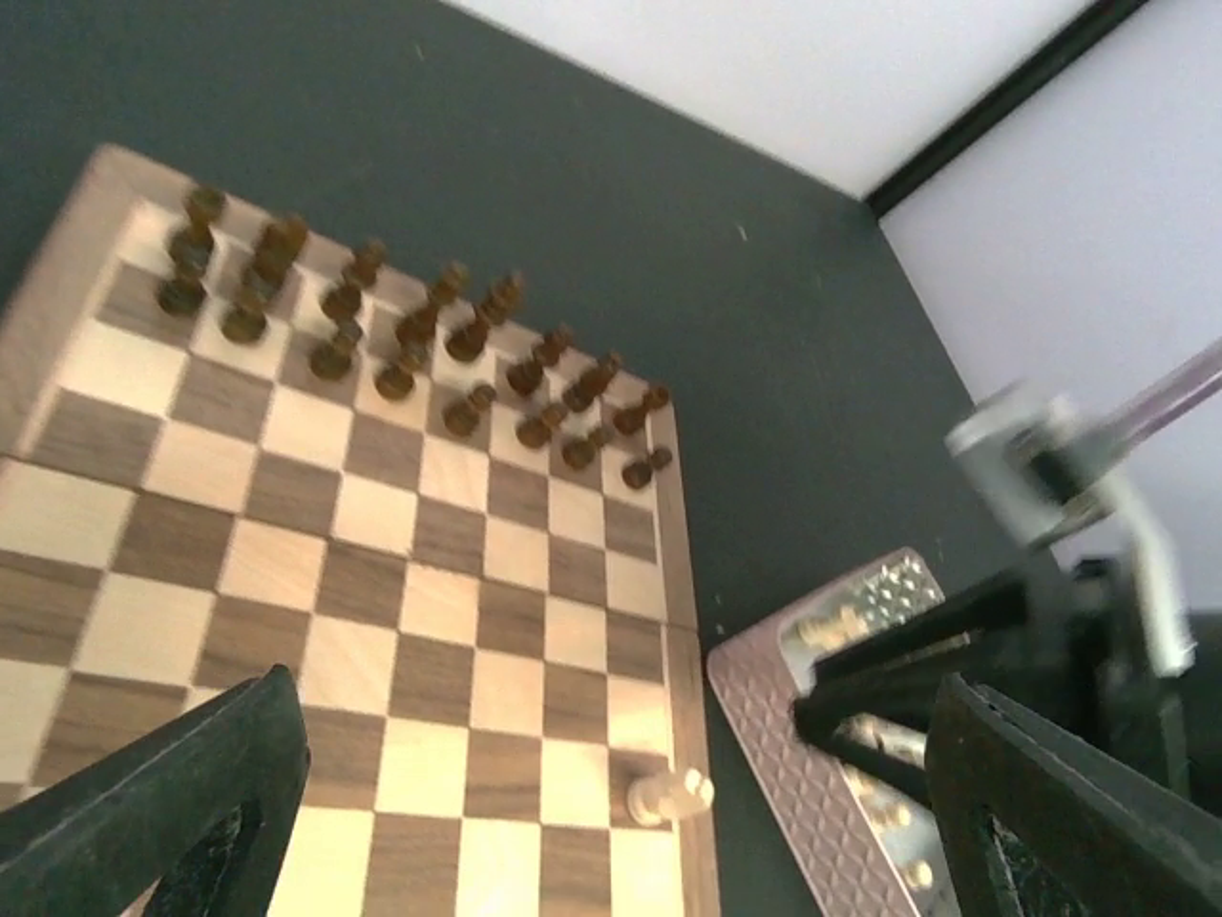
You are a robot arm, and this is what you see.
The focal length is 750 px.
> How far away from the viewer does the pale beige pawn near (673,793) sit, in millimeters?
Approximately 273 millimeters.
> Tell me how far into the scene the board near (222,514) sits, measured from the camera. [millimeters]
I'd say 248 millimeters.
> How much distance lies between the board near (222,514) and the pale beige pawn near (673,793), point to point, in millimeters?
Just about 186 millimeters.
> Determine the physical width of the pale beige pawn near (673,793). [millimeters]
Just about 17 millimeters.
